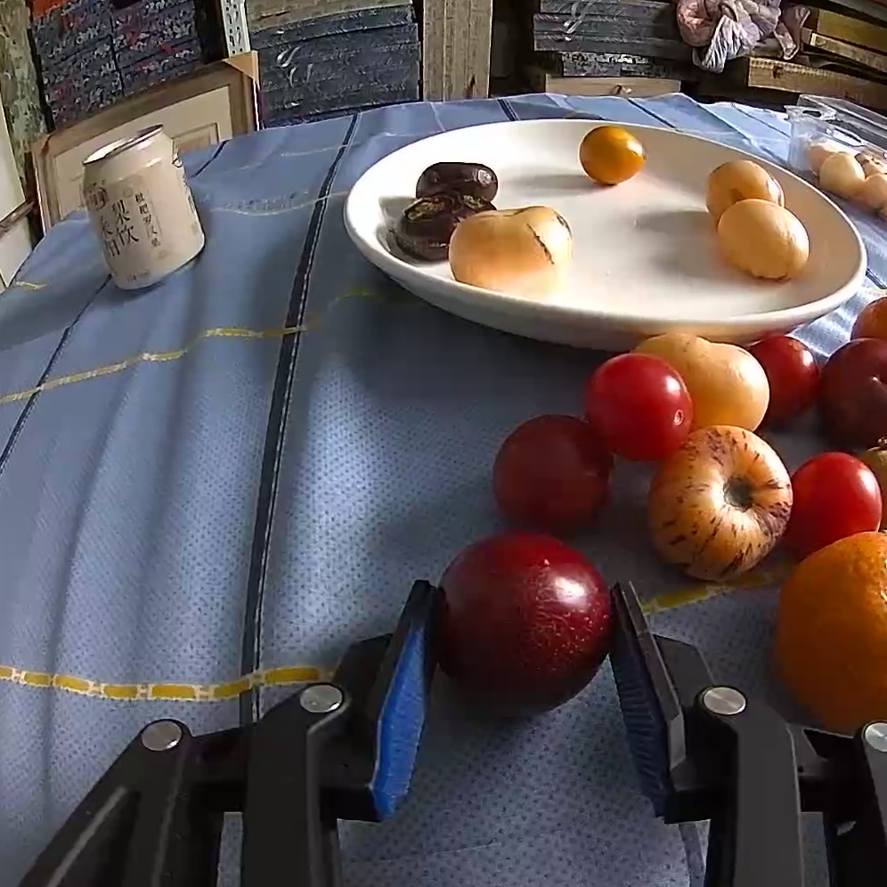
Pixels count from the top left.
Would the cherry tomato near (638, 400) make it through a 1 centimetre-wide passage? Reply YES or NO.
NO

Which sits in front relative to the camera, the white plate near (647, 271) or the cherry tomato near (638, 400)? Tell me briefly.
The cherry tomato, by the look of it.

